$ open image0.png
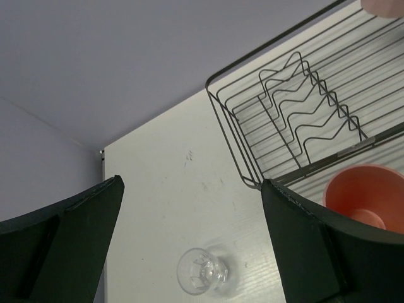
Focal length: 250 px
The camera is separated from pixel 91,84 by 55.6 centimeters.
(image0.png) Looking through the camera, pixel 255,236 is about 41.2 centimeters away.
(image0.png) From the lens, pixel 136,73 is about 56.2 centimeters away.
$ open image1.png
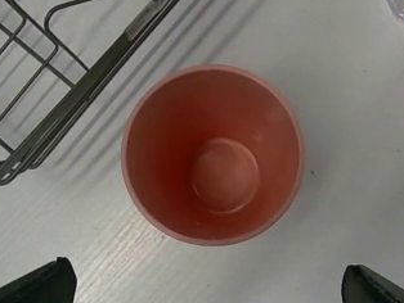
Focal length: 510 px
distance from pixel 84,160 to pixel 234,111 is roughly 13.0 centimeters
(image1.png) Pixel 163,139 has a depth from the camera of 29.9 centimeters.
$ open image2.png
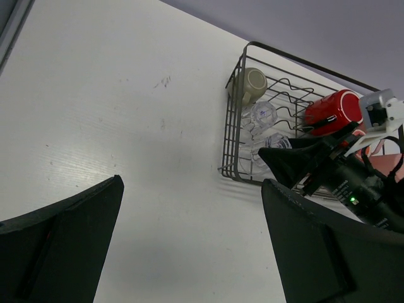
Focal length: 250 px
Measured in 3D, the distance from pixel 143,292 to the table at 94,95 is 33.7 centimeters.
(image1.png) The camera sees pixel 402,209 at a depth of 35.4 centimeters.
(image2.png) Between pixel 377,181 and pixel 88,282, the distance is 31.9 centimeters.
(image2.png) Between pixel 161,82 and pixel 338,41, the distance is 39.3 centimeters.
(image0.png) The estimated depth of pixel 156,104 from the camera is 65.0 centimeters.
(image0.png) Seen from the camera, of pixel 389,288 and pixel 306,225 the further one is pixel 306,225.
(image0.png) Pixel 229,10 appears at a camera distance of 49.9 centimeters.
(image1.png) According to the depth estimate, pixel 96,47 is 38.4 centimeters from the camera.
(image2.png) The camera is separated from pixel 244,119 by 48.4 centimeters.
